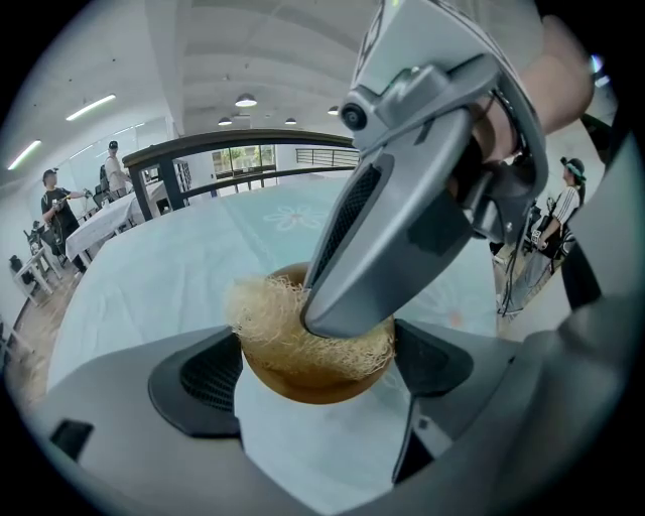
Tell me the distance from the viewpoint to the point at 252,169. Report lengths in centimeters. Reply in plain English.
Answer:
About 483.3 centimetres.
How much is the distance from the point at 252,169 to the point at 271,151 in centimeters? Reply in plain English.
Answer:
Roughly 96.7 centimetres.
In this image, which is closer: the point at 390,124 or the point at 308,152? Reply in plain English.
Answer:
The point at 390,124 is nearer the lens.
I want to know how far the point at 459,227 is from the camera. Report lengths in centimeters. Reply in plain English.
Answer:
The depth is 4.8 centimetres.
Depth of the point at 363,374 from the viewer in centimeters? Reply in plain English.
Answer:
Somewhere near 7.1 centimetres.
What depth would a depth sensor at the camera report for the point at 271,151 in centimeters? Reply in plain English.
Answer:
Approximately 480.1 centimetres.
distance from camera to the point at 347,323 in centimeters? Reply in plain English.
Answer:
Maybe 7.2 centimetres.
